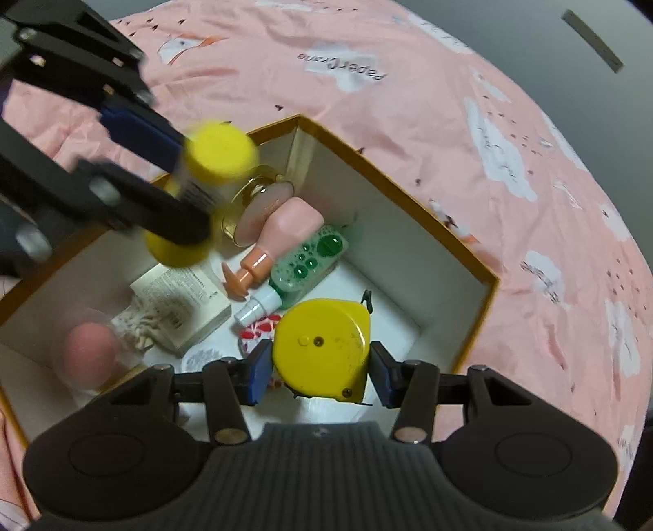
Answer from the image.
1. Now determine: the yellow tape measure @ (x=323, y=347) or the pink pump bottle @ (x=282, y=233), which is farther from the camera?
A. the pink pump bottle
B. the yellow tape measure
A
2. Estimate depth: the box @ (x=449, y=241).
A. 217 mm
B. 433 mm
A
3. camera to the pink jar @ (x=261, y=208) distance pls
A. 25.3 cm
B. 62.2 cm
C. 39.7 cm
A
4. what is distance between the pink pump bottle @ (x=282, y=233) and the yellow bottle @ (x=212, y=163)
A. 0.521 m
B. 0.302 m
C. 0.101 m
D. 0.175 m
D
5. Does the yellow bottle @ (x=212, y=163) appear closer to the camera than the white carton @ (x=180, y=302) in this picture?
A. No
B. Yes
B
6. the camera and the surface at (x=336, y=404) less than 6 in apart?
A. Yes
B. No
B
